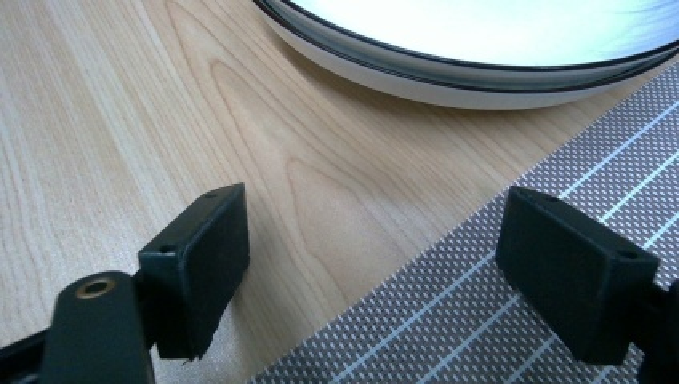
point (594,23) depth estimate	0.130 m.
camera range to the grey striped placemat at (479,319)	0.095 m.
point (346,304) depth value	0.097 m.
